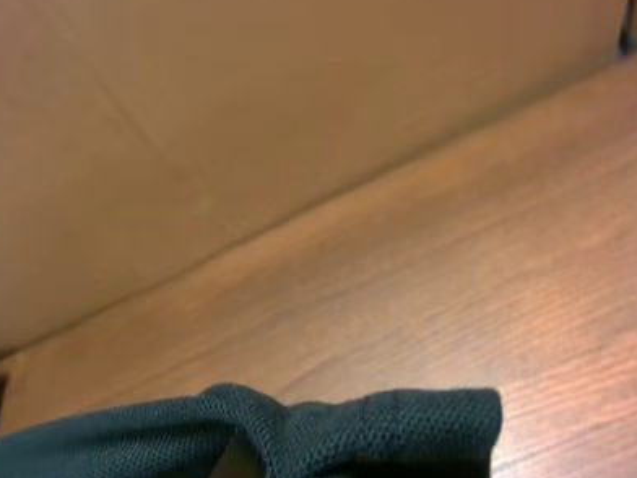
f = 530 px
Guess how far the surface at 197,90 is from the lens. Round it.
61 cm
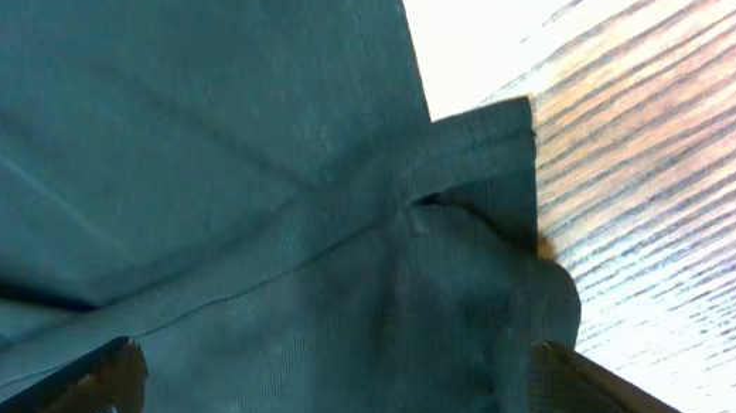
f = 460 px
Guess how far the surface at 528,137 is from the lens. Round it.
15 cm
